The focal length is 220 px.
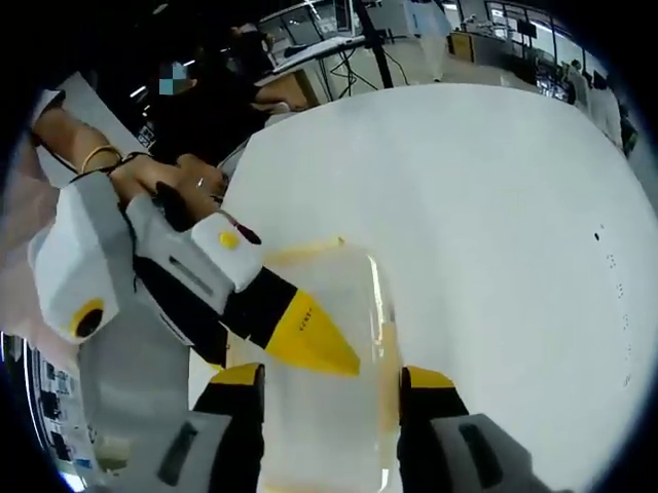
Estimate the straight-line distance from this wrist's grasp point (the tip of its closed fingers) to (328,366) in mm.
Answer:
32

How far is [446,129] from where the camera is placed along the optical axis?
0.27 m

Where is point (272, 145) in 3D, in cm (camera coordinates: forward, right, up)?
(41.2, -12.5, 25.7)

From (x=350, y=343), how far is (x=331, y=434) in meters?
0.09

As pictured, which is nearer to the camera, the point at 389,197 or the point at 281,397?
the point at 281,397

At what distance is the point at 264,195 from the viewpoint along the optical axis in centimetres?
32.8

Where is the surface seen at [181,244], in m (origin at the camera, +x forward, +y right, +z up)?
(0.071, -0.059, 0.007)

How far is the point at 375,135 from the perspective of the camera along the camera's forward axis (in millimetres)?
310

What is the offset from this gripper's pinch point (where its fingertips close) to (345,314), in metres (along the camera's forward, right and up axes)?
(0.071, 0.003, 0.007)

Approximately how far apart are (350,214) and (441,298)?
139 millimetres

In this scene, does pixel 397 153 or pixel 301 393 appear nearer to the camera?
pixel 301 393

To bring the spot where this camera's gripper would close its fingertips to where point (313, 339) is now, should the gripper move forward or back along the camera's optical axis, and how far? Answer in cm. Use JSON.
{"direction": "back", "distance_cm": 3.5}

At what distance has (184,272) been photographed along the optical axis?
3.09 inches

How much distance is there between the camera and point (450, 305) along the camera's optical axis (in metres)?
0.17

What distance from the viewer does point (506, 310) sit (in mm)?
145

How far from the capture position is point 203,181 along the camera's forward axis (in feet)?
2.42

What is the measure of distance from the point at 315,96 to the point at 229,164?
4.856 ft

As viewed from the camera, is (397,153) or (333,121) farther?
(333,121)

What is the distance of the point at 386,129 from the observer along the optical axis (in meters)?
0.31

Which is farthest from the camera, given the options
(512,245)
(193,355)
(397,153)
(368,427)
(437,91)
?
(437,91)

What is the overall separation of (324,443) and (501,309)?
20.0cm

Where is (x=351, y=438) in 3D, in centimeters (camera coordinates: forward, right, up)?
(14.3, 1.8, -15.3)

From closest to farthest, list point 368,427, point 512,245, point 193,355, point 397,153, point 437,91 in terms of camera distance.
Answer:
point 368,427 → point 512,245 → point 193,355 → point 397,153 → point 437,91

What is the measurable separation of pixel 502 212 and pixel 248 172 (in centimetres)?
43.6

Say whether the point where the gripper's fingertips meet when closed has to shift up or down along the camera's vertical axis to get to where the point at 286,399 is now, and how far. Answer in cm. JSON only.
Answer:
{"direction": "down", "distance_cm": 7.6}

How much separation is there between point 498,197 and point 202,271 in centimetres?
28.8

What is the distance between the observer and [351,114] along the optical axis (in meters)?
0.37
